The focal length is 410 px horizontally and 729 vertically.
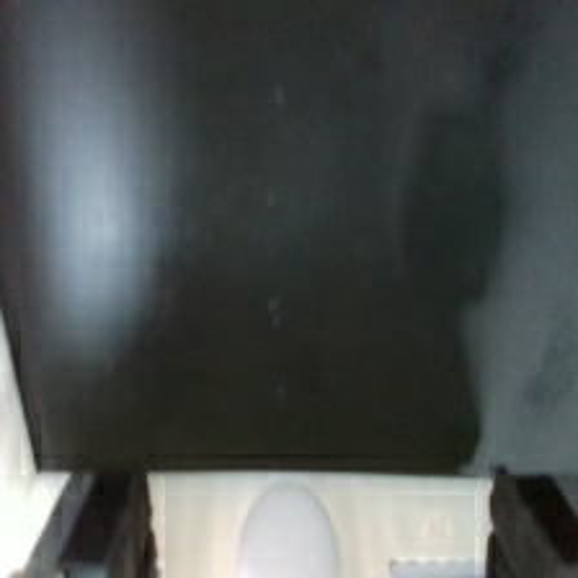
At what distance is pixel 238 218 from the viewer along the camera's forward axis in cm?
6.7

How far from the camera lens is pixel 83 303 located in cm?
7.0

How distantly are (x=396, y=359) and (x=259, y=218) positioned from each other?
3.3cm

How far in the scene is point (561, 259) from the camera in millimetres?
82

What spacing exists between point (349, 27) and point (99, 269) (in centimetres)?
4.6

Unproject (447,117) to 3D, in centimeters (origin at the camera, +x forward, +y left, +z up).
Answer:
(6.4, -2.4, 1.5)

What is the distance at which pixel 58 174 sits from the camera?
0.205ft

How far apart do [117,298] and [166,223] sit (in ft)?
0.041

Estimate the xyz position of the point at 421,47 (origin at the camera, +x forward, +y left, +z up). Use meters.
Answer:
(0.062, -0.019, 0.020)

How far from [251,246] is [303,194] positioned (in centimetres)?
1.0

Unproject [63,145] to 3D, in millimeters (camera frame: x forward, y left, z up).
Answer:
(61, 34, 12)

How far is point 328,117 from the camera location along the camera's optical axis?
0.062 meters

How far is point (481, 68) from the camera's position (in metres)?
0.069

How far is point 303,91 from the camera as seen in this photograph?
2.39 inches

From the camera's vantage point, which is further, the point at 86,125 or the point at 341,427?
the point at 341,427

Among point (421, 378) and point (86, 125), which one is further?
point (421, 378)

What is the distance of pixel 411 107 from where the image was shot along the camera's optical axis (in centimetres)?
6.3

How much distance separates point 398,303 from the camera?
0.076 meters

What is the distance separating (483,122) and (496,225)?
0.041ft

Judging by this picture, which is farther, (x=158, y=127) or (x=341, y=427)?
(x=341, y=427)
